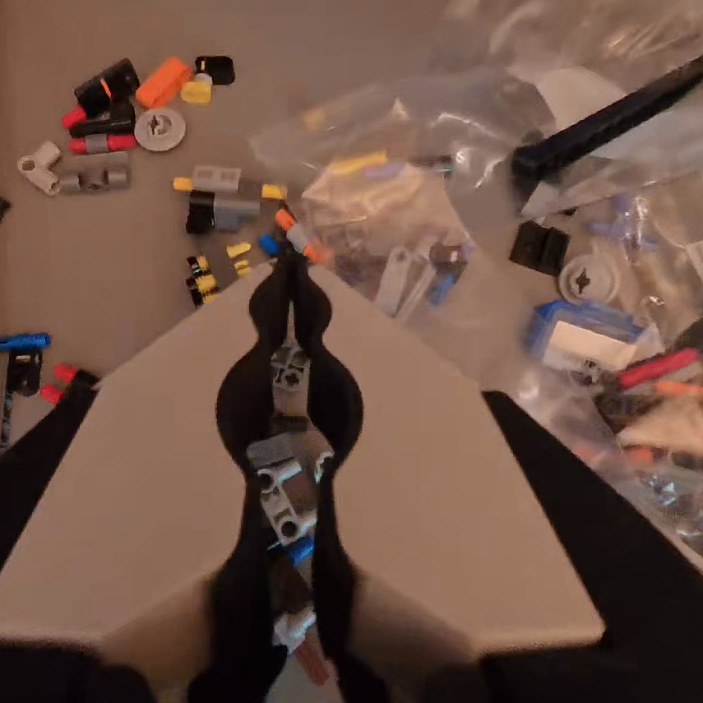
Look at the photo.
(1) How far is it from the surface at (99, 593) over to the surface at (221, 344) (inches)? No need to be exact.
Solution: They're about 2 in apart.
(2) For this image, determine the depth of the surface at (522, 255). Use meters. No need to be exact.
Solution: Its depth is about 0.24 m.
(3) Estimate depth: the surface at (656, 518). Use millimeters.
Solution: 189 mm, roughly.
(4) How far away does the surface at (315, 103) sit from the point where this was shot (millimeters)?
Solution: Roughly 252 mm from the viewpoint.
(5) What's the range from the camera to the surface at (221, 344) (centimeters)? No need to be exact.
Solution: The depth is 10 cm.
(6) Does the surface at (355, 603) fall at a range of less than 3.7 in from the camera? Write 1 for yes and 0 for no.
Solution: 1
